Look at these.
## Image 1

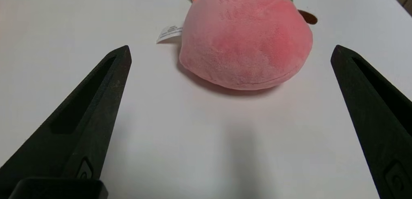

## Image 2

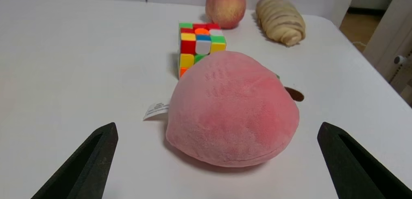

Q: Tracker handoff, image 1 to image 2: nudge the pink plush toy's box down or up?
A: Down
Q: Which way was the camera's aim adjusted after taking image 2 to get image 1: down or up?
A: Down
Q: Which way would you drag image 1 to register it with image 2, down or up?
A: Down
